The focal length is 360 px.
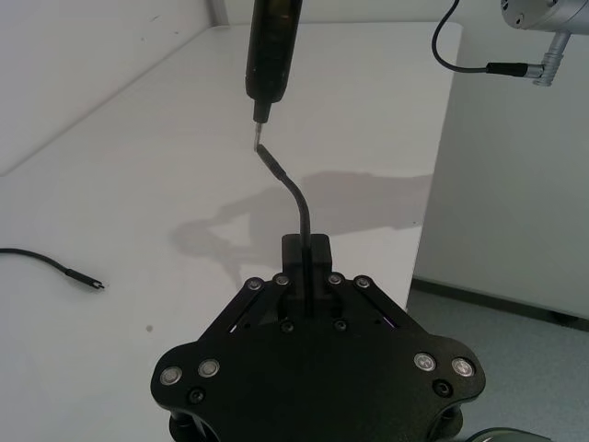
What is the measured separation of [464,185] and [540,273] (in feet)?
1.068

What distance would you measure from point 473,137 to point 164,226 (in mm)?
662

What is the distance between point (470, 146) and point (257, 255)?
0.634 metres

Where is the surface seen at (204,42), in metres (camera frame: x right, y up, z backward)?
(-0.181, 0.365, -0.731)

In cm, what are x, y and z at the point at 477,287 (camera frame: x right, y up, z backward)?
(51.8, -18.4, -101.6)

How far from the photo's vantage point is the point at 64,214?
1.256 feet

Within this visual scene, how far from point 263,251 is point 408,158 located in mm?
186

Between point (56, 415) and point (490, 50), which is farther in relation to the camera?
point (490, 50)

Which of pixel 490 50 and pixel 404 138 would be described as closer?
pixel 404 138

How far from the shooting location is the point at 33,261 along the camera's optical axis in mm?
338

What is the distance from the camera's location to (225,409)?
9.1cm

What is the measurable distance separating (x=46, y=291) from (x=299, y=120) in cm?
33.0

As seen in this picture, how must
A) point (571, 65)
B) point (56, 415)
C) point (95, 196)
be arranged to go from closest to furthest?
point (56, 415)
point (95, 196)
point (571, 65)

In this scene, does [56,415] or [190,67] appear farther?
[190,67]

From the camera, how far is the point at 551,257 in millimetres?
868

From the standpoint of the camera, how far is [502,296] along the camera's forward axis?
1.003 m

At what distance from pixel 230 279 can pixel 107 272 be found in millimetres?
115

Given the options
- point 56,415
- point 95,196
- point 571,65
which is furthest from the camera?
point 571,65

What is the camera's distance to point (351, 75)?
21.02 inches

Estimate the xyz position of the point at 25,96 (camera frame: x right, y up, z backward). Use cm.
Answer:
(-36.2, 17.0, -48.3)

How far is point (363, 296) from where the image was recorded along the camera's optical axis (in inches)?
5.60

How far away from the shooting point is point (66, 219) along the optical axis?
1.231 feet

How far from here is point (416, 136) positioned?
0.408 m
